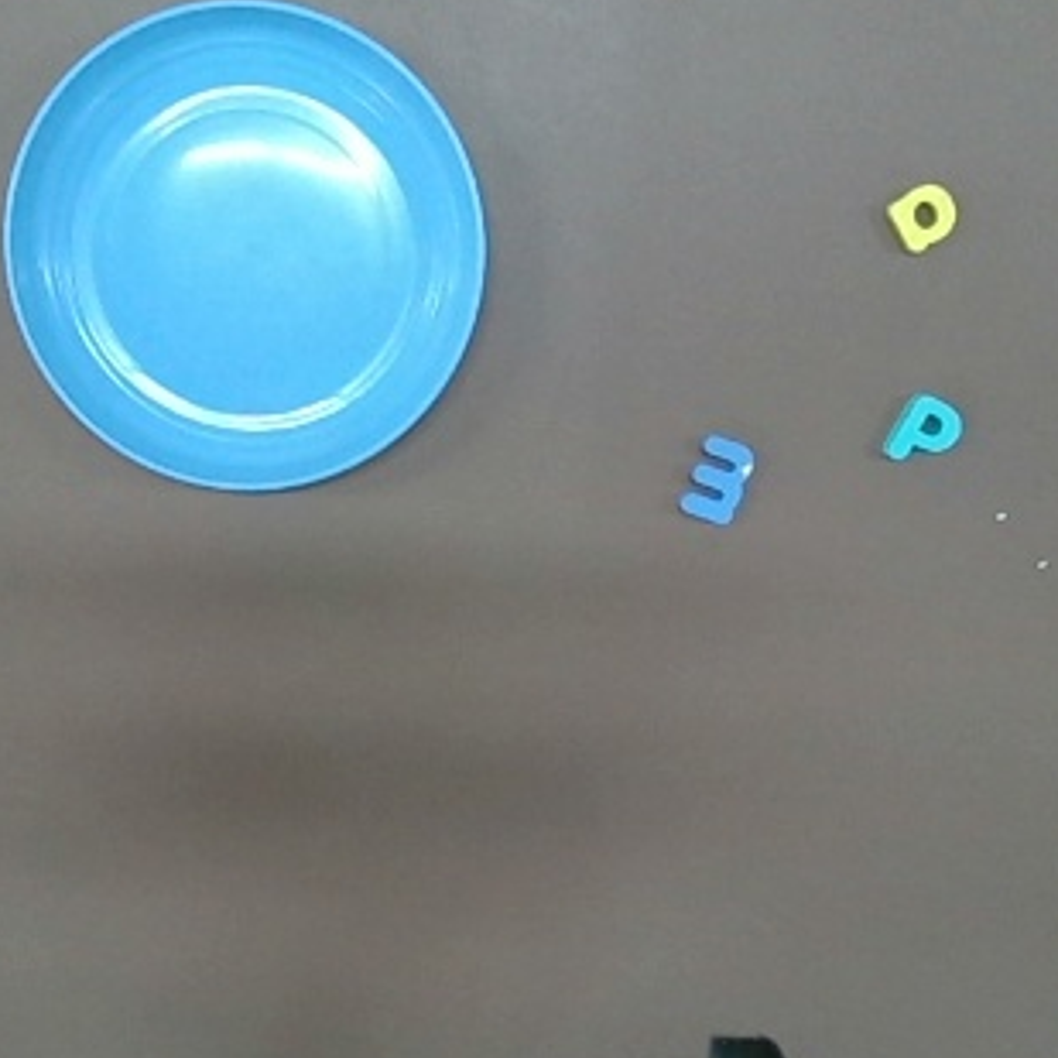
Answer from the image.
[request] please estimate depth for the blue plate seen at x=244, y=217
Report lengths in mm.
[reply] 562
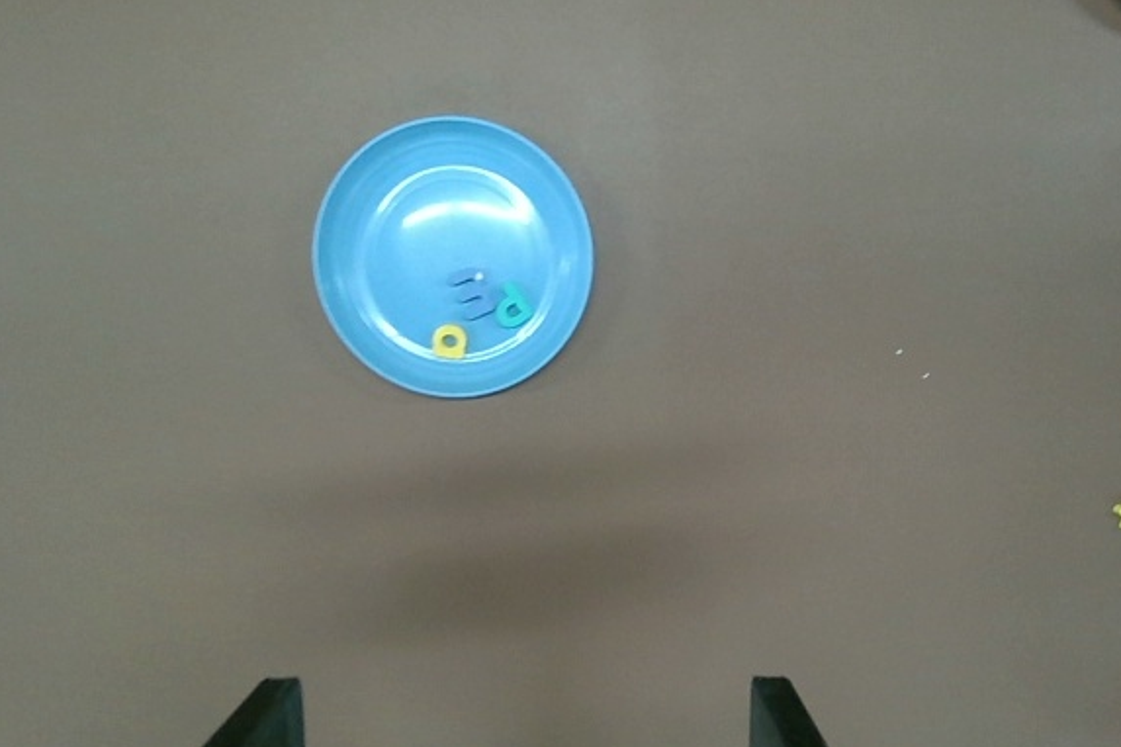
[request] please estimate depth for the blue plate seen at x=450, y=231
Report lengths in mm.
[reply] 558
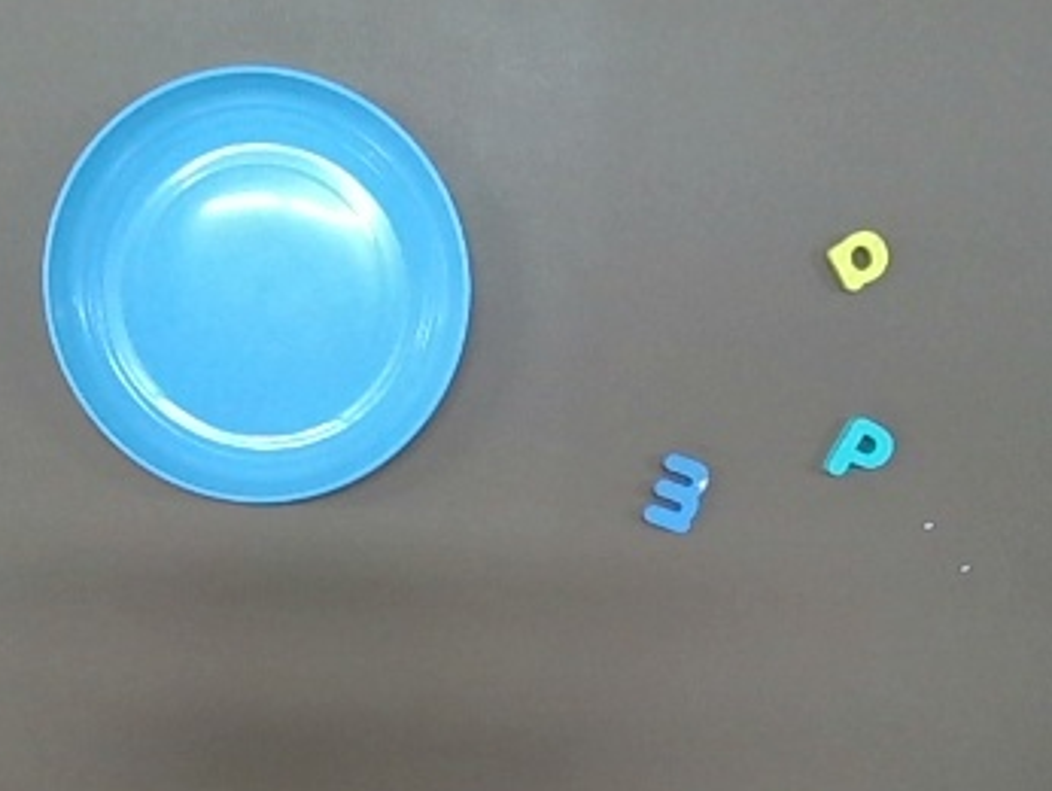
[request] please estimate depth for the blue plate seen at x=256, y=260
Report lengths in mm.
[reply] 562
